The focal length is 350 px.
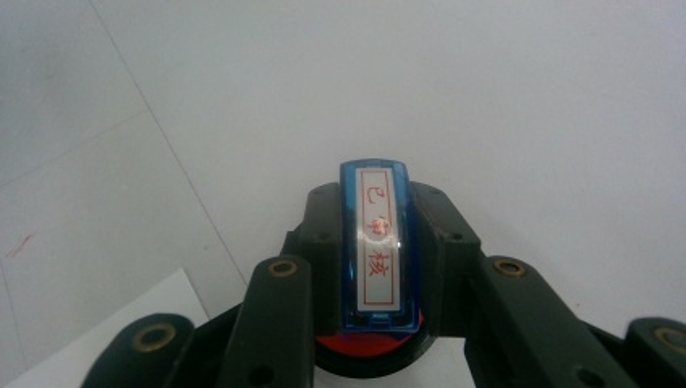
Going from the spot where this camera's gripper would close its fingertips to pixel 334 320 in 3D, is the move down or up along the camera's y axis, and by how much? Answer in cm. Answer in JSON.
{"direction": "down", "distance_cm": 2.2}

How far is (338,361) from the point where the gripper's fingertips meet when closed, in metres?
0.052

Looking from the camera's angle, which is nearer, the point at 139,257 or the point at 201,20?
the point at 139,257

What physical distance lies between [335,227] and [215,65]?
0.551 feet

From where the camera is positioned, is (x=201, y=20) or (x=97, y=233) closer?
(x=97, y=233)

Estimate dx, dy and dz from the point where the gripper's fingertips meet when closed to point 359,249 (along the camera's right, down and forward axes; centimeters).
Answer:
(-0.4, 0.8, -2.4)

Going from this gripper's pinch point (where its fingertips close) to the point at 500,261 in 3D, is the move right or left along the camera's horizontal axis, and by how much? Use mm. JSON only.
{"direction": "right", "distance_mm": 24}

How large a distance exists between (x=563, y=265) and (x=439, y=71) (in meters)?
0.117

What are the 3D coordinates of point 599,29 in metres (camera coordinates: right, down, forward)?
(0.149, -0.095, 0.202)

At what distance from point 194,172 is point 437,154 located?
12.3 cm

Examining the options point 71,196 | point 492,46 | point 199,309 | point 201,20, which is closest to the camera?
point 199,309

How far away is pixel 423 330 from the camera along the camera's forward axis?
12.8 cm

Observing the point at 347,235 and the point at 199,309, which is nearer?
the point at 347,235

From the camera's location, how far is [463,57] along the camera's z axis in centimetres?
20.0

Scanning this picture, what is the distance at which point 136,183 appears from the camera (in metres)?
0.178

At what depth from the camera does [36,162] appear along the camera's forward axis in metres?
0.187

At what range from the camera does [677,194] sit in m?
0.158

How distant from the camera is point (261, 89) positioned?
0.651 feet

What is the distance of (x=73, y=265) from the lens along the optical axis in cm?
16.2

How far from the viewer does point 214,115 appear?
0.633ft

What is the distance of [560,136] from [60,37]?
30.4cm

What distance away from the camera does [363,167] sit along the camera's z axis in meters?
0.099

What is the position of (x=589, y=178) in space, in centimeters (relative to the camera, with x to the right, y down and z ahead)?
(11.6, -0.7, 16.4)

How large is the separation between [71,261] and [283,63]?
148mm

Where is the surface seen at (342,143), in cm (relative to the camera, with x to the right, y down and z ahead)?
(0.0, -2.6, 18.1)

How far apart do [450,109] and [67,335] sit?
0.207 m

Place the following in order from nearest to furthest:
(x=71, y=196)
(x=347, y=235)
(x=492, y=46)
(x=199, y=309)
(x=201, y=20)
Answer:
1. (x=347, y=235)
2. (x=199, y=309)
3. (x=71, y=196)
4. (x=492, y=46)
5. (x=201, y=20)
